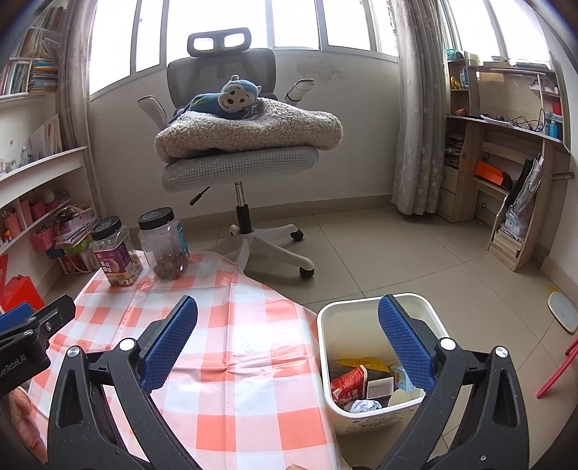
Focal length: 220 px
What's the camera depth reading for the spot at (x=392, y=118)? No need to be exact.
As far as I can tell, the spot at (x=392, y=118) is 123 cm from the camera.

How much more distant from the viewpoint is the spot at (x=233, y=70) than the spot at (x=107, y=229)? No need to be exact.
Measured from the camera, the spot at (x=233, y=70) sits behind the spot at (x=107, y=229) by 41 cm.

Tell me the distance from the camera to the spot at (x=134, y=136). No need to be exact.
Measured from the camera, the spot at (x=134, y=136) is 101 cm away.

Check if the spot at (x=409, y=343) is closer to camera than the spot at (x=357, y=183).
Yes.

